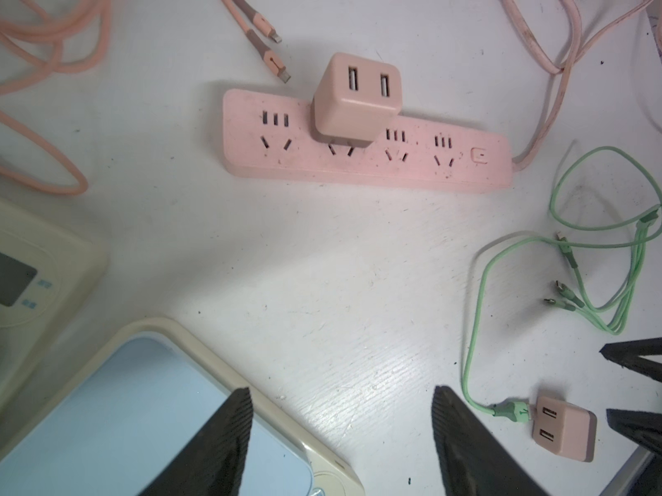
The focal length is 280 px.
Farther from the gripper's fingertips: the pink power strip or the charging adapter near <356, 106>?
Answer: The pink power strip.
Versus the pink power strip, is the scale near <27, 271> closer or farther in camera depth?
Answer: Closer.
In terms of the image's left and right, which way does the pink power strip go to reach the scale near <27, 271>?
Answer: Left.
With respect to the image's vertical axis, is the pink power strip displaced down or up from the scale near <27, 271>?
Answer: Up.
